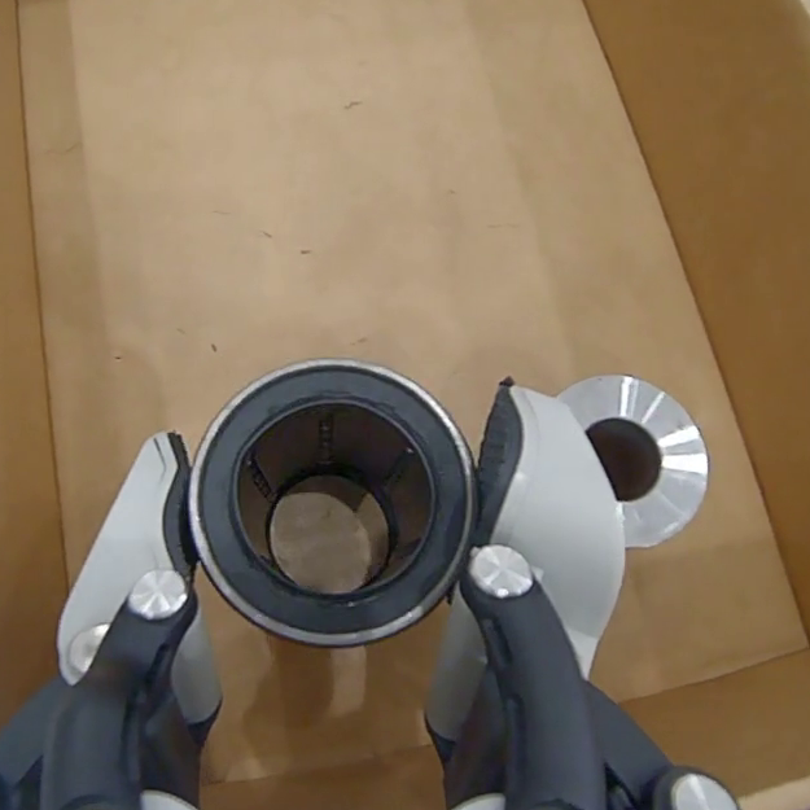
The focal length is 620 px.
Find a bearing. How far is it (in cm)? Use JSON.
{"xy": [266, 594], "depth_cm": 10.3}
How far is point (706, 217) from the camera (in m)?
0.184
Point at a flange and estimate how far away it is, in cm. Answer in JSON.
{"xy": [670, 458], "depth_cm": 13.2}
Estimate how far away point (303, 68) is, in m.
0.211
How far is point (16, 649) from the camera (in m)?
0.136
